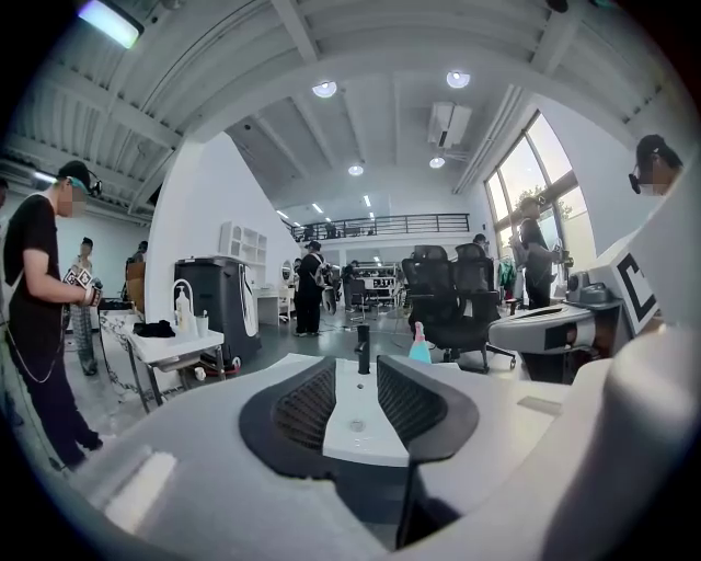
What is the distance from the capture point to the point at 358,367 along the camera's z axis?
1.816 feet

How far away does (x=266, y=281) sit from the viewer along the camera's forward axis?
334.0 cm

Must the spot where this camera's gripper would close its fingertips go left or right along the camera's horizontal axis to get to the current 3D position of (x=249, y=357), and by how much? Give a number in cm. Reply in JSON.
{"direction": "left", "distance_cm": 109.7}

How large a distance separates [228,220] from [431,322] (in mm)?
3329

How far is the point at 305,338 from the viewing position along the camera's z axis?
2.428 m

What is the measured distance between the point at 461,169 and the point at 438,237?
2.961 m

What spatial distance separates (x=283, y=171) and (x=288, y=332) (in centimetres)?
642.7

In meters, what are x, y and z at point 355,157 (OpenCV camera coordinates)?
(0.056, -4.624, 5.658)

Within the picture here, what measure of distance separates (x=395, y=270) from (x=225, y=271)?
5.639 m

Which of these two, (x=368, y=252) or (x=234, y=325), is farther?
(x=368, y=252)

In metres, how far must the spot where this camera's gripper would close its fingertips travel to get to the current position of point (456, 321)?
1.392

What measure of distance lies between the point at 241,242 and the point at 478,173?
728.3cm

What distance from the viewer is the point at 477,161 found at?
393.4 centimetres

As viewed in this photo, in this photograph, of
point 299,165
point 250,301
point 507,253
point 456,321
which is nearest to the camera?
point 456,321

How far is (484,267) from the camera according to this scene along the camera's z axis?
117.7 cm

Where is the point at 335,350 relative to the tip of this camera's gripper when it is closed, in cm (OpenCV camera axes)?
(-23.6, 87.7, 185.5)

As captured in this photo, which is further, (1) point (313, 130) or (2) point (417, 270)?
(1) point (313, 130)

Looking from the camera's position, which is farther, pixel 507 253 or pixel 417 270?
pixel 507 253

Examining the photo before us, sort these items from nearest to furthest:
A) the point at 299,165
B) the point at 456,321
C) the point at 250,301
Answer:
the point at 456,321
the point at 250,301
the point at 299,165

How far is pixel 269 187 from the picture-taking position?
636.7 cm

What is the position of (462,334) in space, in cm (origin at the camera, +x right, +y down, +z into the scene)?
(65.4, 35.5, 86.4)

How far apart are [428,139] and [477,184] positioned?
2.371m

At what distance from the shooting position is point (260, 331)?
258.0cm

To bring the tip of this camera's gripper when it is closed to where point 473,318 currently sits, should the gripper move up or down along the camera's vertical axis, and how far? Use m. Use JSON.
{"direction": "down", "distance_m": 0.315}

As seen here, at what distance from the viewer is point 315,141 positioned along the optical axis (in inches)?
191.50

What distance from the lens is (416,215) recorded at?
5.959 meters

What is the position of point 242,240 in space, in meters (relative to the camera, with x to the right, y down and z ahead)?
(-1.995, -0.635, 2.619)
